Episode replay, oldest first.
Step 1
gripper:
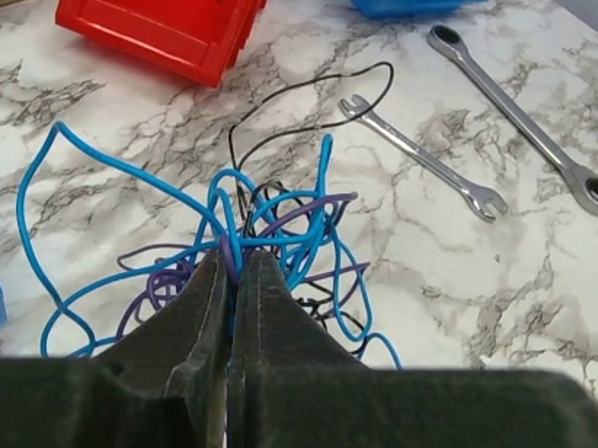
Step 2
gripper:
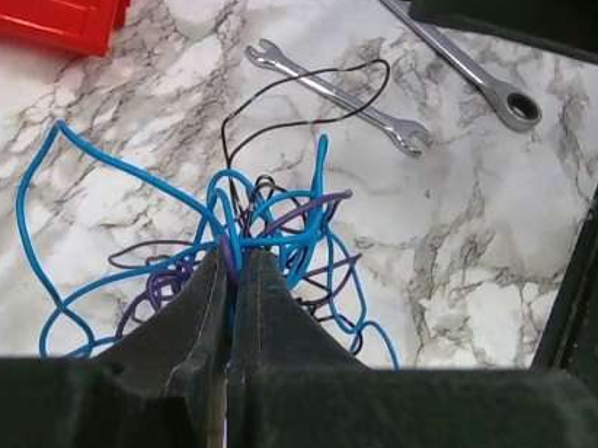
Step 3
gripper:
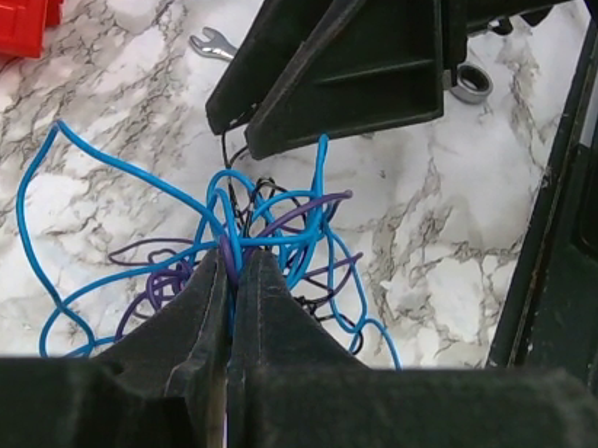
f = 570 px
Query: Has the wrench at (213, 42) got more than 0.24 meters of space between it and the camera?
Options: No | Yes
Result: Yes
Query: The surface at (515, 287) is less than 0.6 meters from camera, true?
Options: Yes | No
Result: Yes
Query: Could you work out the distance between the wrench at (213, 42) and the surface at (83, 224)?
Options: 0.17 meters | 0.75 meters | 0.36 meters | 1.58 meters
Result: 0.17 meters
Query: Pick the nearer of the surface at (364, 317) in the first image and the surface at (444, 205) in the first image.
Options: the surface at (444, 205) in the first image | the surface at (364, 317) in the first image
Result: the surface at (364, 317) in the first image
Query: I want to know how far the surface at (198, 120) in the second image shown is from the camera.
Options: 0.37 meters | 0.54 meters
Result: 0.37 meters
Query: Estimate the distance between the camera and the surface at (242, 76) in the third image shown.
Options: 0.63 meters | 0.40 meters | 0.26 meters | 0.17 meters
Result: 0.26 meters
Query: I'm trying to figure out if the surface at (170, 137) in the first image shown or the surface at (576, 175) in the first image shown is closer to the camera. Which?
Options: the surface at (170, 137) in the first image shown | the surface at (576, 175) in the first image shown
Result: the surface at (170, 137) in the first image shown
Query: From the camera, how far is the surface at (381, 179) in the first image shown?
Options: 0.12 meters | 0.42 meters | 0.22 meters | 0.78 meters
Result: 0.42 meters
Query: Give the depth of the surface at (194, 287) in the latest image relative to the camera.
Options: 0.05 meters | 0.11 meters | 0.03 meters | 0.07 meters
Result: 0.11 meters
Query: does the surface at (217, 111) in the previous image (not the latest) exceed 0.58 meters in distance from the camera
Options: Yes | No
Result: No
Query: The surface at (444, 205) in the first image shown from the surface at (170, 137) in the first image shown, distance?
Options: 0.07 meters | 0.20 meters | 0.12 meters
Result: 0.20 meters
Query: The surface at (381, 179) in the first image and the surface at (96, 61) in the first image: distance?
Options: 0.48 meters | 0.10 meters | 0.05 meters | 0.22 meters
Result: 0.22 meters
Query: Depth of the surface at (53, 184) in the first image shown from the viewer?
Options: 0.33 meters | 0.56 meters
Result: 0.33 meters
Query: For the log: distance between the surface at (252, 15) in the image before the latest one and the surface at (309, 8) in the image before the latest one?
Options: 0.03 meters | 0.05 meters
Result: 0.05 meters
